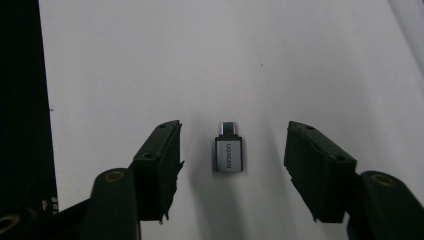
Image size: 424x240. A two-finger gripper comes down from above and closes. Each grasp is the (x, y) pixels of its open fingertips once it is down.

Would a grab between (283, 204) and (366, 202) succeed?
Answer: No

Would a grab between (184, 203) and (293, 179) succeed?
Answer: No

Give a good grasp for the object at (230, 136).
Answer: [[195, 152], [263, 150]]

